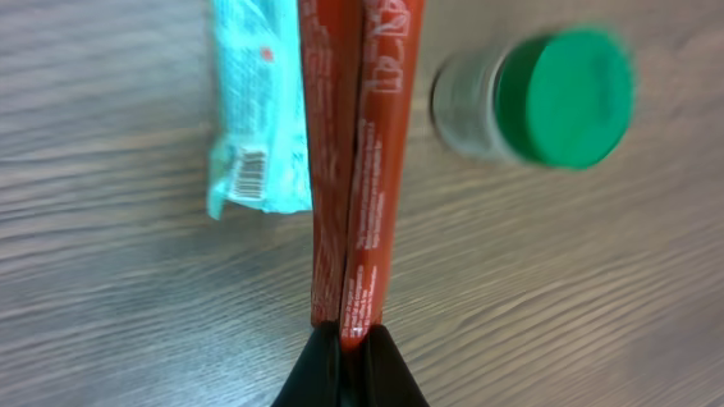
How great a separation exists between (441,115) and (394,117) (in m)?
0.178

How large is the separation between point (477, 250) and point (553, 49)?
0.497ft

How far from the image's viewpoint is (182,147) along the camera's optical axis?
21.0cm

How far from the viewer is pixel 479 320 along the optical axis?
0.304 metres

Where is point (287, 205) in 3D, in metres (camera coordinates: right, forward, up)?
(-0.040, 0.223, -0.001)

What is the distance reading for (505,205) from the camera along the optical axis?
0.294 meters

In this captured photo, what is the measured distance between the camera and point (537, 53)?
0.178 m

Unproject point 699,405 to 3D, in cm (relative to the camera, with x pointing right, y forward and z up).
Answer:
(34.8, 43.4, -20.8)

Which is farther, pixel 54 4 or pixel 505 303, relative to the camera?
pixel 505 303

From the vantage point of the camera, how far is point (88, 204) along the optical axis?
20.0cm

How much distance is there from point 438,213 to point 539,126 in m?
0.103

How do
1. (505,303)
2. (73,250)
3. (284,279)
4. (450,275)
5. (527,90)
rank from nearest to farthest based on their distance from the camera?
(527,90) < (73,250) < (284,279) < (450,275) < (505,303)

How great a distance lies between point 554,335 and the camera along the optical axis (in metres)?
0.337

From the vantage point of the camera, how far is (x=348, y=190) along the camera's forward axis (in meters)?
0.083

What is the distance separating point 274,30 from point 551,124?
13.5 centimetres

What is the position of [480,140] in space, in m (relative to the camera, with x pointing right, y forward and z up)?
(0.063, 0.221, 0.034)

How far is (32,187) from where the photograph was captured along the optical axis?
190 millimetres

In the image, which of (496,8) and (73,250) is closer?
(73,250)

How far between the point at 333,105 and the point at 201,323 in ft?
0.632

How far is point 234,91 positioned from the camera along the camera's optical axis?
7.66 inches

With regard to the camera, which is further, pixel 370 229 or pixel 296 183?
pixel 296 183

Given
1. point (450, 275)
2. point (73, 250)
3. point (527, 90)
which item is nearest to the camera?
point (527, 90)

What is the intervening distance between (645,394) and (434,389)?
0.242 metres
